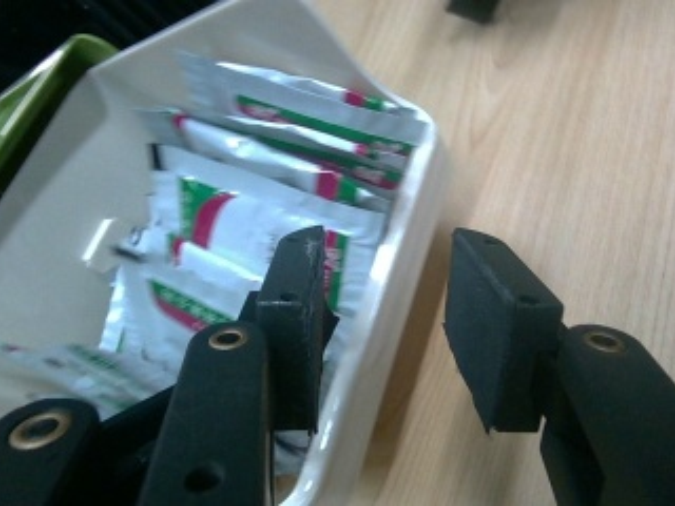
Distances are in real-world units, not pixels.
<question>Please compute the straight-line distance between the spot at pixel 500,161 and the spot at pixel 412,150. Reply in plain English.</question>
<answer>The straight-line distance between the spot at pixel 500,161 and the spot at pixel 412,150 is 7.2 centimetres.</answer>
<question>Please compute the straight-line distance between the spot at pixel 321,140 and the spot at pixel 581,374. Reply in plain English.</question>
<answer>The straight-line distance between the spot at pixel 321,140 and the spot at pixel 581,374 is 10.6 centimetres.</answer>
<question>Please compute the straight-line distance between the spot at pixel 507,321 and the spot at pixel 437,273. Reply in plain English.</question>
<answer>The straight-line distance between the spot at pixel 507,321 and the spot at pixel 437,273 is 11.8 centimetres.</answer>
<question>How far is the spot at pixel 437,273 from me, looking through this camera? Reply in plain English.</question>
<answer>The distance between the lens and the spot at pixel 437,273 is 18.9 centimetres.</answer>
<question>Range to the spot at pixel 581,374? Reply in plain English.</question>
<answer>The scene depth at the spot at pixel 581,374 is 6.2 centimetres.</answer>
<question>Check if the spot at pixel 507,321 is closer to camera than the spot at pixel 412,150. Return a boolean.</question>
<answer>true</answer>
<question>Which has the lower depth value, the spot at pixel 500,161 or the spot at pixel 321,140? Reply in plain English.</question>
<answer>Between the spot at pixel 500,161 and the spot at pixel 321,140, the one more in the foreground is the spot at pixel 321,140.</answer>
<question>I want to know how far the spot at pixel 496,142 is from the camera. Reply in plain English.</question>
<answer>From the lens, the spot at pixel 496,142 is about 20.1 centimetres away.</answer>
